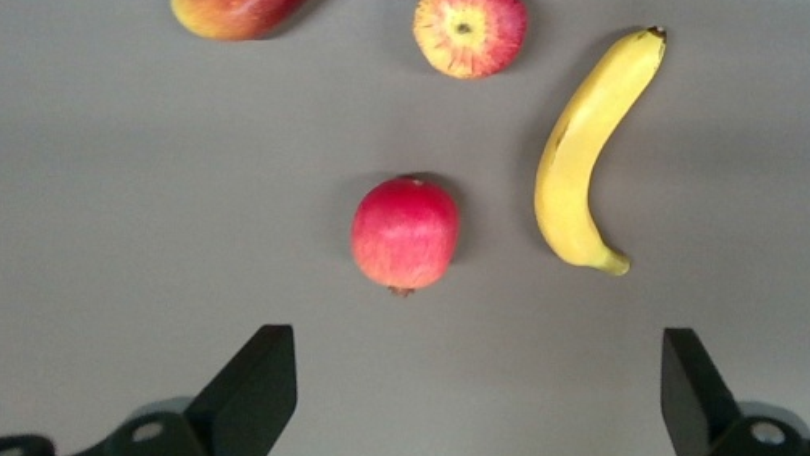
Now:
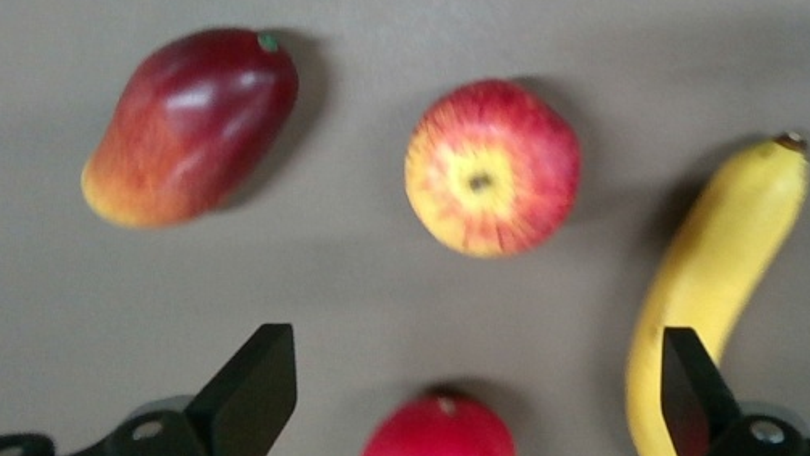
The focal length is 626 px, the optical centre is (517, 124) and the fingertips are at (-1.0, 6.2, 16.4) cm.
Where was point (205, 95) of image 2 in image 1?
out of view
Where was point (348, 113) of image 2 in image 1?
out of view
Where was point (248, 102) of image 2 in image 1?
out of view
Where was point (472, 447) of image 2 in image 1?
[435, 203]
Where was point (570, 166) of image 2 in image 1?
[521, 25]
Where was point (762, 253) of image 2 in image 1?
[629, 97]
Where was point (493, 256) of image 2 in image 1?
[466, 76]
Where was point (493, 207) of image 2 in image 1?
[470, 44]
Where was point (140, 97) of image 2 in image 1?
out of view
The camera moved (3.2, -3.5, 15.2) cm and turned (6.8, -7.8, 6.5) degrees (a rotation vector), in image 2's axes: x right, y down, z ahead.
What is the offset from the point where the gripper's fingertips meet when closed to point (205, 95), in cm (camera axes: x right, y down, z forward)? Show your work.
Match in image 1: out of view, so can't triangulate
Depth by eye ≈ 26.4 cm
Right of the camera = (x - centre x) · depth / focal length = (205 - 517) · 26.4 / 626 = -13.2 cm
Down from the camera = (y - centre y) · depth / focal length = (95 - 124) · 26.4 / 626 = -1.2 cm
Offset = (right, down, depth) - fingertips = (-13.2, -1.2, 26.4) - (-1.0, 6.2, 16.4) = (-12.2, -7.4, 10.0) cm
Between the fingers? no
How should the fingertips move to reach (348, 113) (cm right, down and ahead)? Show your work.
Match in image 1: out of view, so can't triangulate
Depth by eye ≈ 31.5 cm
Right of the camera = (x - centre x) · depth / focal length = (348 - 517) · 31.5 / 626 = -8.5 cm
Down from the camera = (y - centre y) · depth / focal length = (113 - 124) · 31.5 / 626 = -0.6 cm
Offset = (right, down, depth) - fingertips = (-8.5, -0.6, 31.5) - (-1.0, 6.2, 16.4) = (-7.5, -6.8, 15.1) cm
Between the fingers? no
